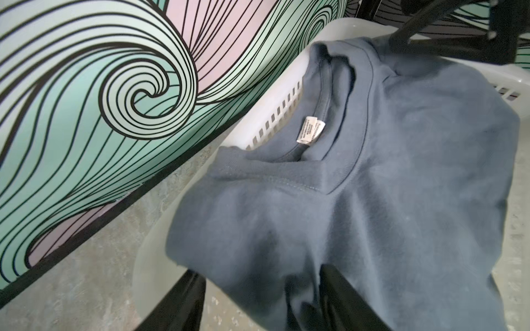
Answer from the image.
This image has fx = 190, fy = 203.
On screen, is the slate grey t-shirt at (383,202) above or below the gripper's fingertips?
In the 2D image, the slate grey t-shirt at (383,202) is above the gripper's fingertips.
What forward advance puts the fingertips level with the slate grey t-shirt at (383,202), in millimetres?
About 49 millimetres along the axis.
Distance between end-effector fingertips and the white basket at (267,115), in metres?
The white basket at (267,115) is 0.130 metres away.
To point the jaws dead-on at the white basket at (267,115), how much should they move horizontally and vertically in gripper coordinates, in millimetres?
Go 5 millimetres right and 48 millimetres up.
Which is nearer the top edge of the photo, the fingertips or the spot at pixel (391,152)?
The spot at pixel (391,152) is nearer the top of the photo than the fingertips.
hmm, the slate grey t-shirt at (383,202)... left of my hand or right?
Right for the slate grey t-shirt at (383,202).
